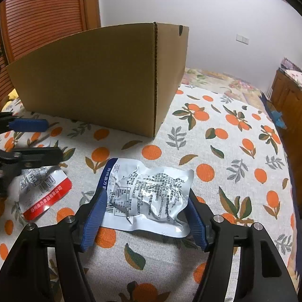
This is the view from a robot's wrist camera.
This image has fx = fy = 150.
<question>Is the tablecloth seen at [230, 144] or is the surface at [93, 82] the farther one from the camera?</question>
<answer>the tablecloth seen at [230, 144]</answer>
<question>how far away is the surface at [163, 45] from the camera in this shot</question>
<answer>approx. 10.0 centimeters</answer>
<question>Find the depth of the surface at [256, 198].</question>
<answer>approx. 11.7 centimeters</answer>
